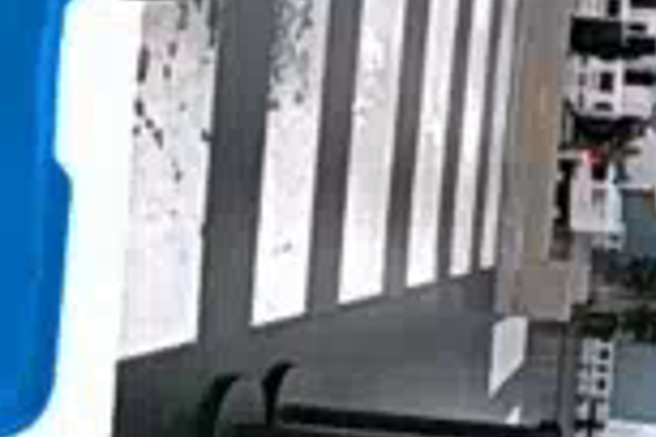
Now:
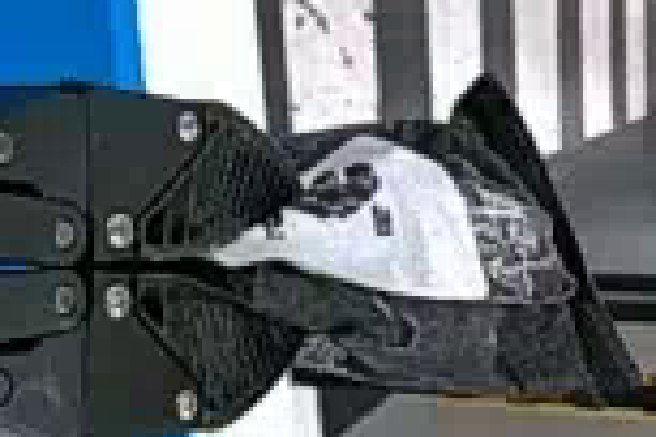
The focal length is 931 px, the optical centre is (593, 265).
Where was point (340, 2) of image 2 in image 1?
[179, 118]
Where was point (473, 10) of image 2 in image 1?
[310, 146]
